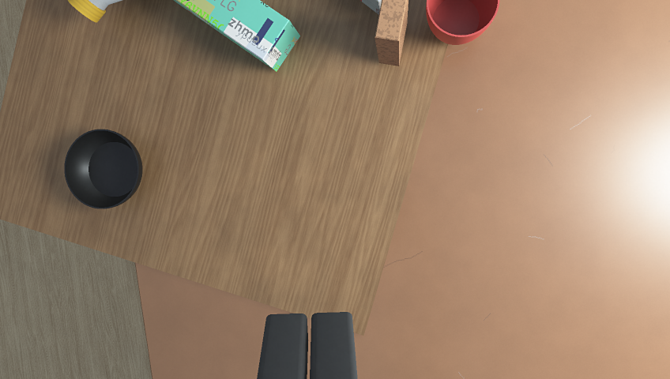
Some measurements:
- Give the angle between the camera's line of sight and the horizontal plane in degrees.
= 83
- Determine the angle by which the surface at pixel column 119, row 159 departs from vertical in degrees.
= 90
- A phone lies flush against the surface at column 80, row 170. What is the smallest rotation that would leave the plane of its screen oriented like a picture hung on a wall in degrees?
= 34
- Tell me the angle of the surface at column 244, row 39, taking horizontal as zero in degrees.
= 0
